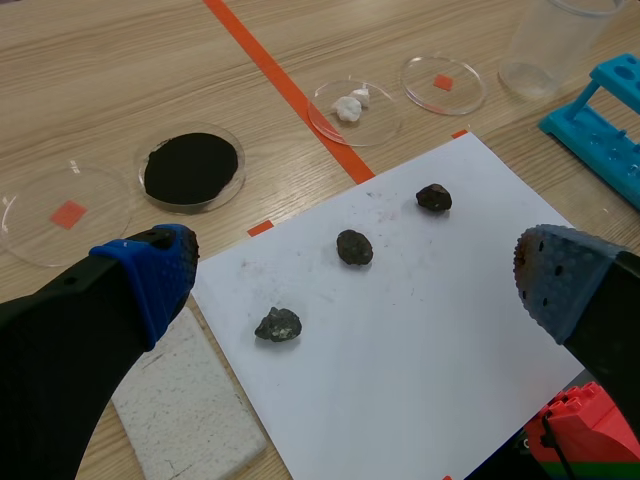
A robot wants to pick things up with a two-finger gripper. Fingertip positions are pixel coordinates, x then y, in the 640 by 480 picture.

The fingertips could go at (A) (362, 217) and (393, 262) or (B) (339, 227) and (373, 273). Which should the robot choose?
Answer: B

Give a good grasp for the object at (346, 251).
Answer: [[321, 241], [385, 261]]

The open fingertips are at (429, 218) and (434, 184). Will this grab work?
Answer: Yes

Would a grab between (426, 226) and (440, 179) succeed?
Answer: Yes

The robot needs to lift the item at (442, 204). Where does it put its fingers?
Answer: [[406, 194], [457, 208]]

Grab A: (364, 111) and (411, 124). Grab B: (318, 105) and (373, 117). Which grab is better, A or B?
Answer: B

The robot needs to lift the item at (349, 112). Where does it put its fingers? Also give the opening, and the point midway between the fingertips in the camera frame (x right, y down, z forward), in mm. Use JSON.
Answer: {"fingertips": [[320, 109], [369, 118]], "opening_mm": 47, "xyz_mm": [20, -126, 373]}

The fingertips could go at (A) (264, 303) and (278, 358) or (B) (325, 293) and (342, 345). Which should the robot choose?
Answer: A

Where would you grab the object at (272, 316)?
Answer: [[275, 359], [281, 299]]

